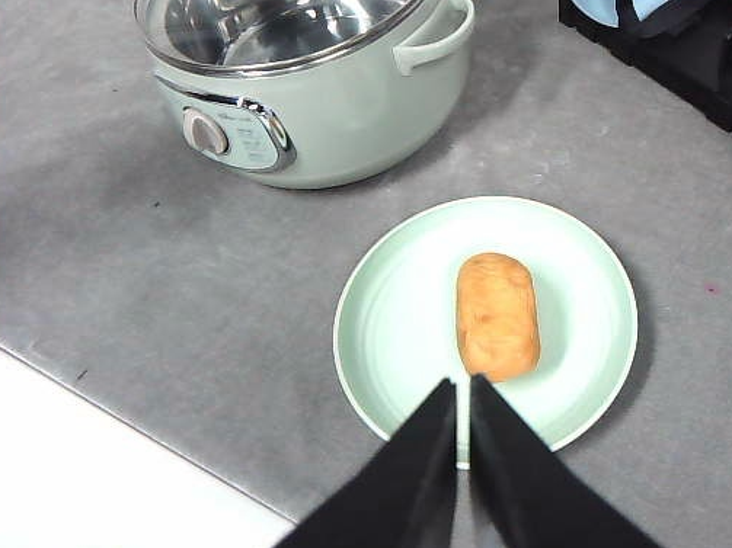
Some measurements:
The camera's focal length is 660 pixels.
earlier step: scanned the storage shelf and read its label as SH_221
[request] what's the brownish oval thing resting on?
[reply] it's resting on a round plate.
[request] what depth is the smooth round green plate at (389, 330) at
Use inches.
[reply] 17.9 inches, roughly.
[request] Guess how far the matte oval potato at (498, 314) is from the lens. Use inches.
[reply] About 15.7 inches from the camera.
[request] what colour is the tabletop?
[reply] mottled grey
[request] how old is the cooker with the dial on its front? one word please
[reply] unknown
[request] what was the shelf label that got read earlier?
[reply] SH_221
